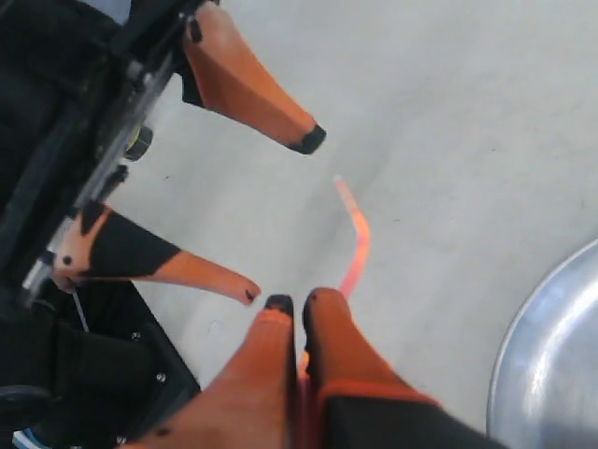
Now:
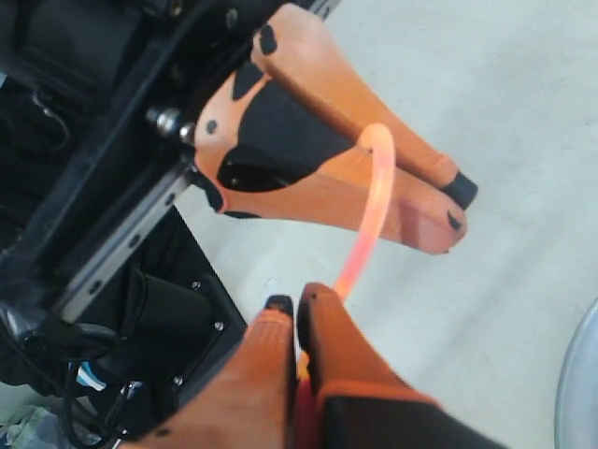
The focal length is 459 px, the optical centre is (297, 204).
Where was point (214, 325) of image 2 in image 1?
[156, 377]
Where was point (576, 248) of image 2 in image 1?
[493, 267]
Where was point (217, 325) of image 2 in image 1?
[159, 376]
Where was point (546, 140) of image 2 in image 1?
[459, 166]
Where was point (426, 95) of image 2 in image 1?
[350, 129]
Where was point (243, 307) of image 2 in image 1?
[186, 354]
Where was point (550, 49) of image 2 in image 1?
[456, 81]
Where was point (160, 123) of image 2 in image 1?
moved
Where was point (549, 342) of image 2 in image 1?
[477, 361]
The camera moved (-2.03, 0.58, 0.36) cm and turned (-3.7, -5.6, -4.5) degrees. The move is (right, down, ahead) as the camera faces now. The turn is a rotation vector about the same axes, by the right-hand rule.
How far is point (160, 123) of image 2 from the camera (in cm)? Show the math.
In image 1: it moved, so can't triangulate
Depth by eye ≈ 14.6 cm
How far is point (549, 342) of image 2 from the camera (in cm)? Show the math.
In image 1: (477, 361)
Lens distortion: small
Without the rotation = (477, 361) rotated by (3.7, 5.6, 4.5) degrees = (514, 350)
Disparity in x = 514 − 549 = -35 px
Pixels from centre = 514 − 297 = 217 px
Depth = (focal length × move right − pixels from centre × move ahead) ÷ disparity = (459 × (-2.03) − 217 × 0.36) ÷ (-35) = (-931.77 − 78.12) ÷ (-35) = -1009.89 ÷ (-35) = 28.9 cm
